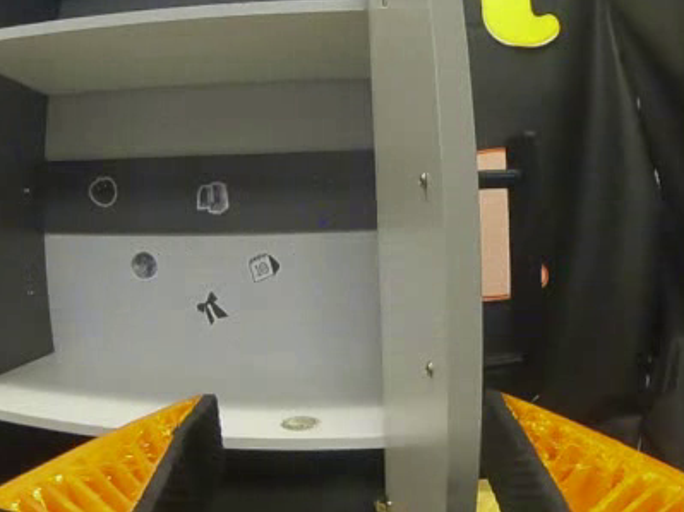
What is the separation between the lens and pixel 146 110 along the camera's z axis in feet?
0.554

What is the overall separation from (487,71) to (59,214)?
0.651 ft

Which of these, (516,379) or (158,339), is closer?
(158,339)

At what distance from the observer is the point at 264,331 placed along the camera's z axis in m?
0.173

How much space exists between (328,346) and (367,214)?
49mm

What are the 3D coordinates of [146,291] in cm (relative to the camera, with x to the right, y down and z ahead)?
(-6.5, 1.5, 17.5)

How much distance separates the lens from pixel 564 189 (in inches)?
9.29

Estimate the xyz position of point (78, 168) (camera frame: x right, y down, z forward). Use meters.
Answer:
(-0.091, -0.031, 0.172)

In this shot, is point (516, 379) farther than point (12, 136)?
Yes

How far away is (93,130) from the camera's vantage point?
0.170 meters

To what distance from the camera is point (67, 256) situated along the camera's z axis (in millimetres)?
175

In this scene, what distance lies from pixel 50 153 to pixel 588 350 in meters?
0.240

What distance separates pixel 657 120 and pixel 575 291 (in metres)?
0.094

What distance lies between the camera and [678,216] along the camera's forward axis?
19.7 centimetres

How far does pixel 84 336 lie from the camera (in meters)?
0.177

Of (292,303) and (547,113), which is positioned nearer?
(292,303)

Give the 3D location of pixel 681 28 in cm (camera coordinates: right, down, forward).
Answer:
(12.5, -8.9, 15.6)

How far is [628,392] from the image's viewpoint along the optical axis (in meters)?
0.220

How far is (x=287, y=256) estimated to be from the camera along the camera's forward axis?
17.1 cm

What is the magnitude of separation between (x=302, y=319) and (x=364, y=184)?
5.2cm
